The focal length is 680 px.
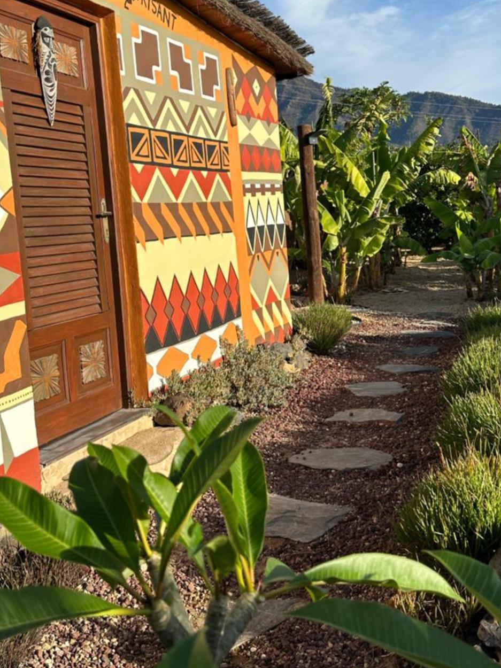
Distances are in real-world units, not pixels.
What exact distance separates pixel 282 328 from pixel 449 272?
9967 millimetres

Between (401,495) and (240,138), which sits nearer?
(401,495)

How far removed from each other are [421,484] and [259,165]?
536cm

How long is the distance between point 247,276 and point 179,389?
2.14 metres

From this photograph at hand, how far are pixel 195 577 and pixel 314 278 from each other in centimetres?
679

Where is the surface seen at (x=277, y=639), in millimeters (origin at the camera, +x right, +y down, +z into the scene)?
(114, 1267, 3017)

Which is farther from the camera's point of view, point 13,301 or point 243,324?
point 243,324

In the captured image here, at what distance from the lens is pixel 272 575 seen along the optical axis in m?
1.60

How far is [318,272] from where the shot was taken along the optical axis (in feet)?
32.6

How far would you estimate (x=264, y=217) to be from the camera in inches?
320

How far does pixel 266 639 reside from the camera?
3.03 meters

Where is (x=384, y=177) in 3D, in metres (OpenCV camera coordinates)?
(2.27, -2.65, 11.29)

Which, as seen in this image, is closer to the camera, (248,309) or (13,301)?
(13,301)

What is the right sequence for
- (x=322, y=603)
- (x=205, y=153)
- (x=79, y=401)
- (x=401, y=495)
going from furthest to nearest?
(x=205, y=153)
(x=79, y=401)
(x=401, y=495)
(x=322, y=603)

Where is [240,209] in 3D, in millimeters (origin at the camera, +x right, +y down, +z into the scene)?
(-105, -1362, 7346)

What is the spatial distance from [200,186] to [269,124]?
2320 millimetres

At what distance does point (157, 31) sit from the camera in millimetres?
5651

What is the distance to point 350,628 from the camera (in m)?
1.25

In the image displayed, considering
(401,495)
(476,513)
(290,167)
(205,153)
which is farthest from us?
(290,167)

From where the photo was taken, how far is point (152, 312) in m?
5.57

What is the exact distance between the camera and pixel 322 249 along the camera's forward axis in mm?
11605

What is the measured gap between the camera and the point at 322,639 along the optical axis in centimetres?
297

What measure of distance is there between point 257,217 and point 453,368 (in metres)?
3.16
